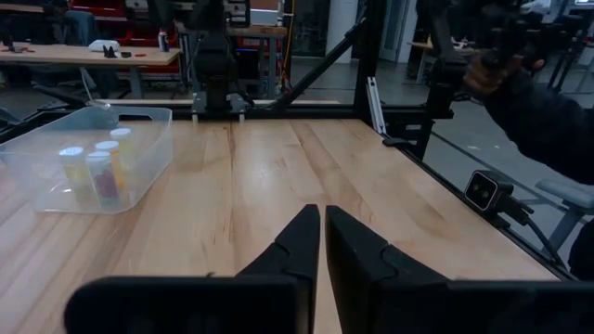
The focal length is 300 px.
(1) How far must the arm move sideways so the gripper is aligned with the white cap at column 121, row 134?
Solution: Left: 26.9 centimeters.
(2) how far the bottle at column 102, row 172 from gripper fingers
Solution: Roughly 34.8 centimeters.
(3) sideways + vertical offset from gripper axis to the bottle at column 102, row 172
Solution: Left: 24.6 centimeters; down: 6.9 centimeters.
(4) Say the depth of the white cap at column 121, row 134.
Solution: Roughly 43.1 centimeters.
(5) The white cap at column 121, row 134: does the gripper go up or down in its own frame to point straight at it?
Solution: Down.
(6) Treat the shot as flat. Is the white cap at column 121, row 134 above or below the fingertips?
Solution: Above.
